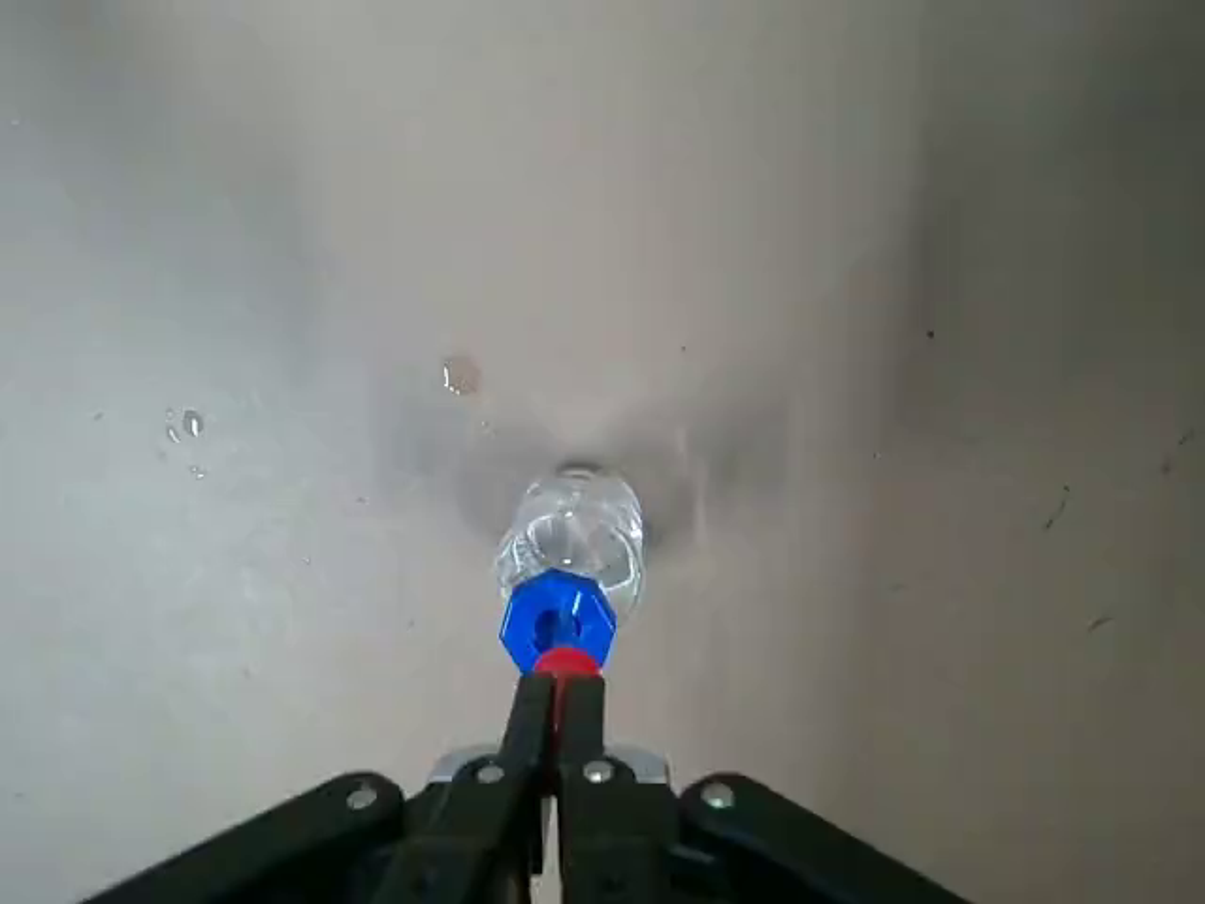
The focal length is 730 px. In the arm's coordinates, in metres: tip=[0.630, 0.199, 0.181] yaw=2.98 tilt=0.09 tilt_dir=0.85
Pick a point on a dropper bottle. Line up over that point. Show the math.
Dropper bottle: at (575, 535)
Going straight down, the gripper lands at: (589, 587)
Offset right in the picture: about -0.009 m
Offset up in the picture: about 0.005 m
Picture right, in the arm's axes = (cos(yaw), sin(yaw)) = (cos(2.98), sin(2.98)) = (-0.987, 0.161)
Picture up, in the arm's axes = (-sin(yaw), cos(yaw)) = (-0.161, -0.987)
Move = offset right * picture right + offset up * picture up = -0.009 * (-0.987, 0.161) + 0.005 * (-0.161, -0.987) = (0.008, -0.006) m
Goal = tip + move = (0.630, 0.199) + (0.008, -0.006) = (0.638, 0.193) m
Length of the move = sqrt(0.008^2 + (-0.006)^2) = 0.010 m
Lined up before the move (within 0.02 m)? 0.010 < 0.02, so yes
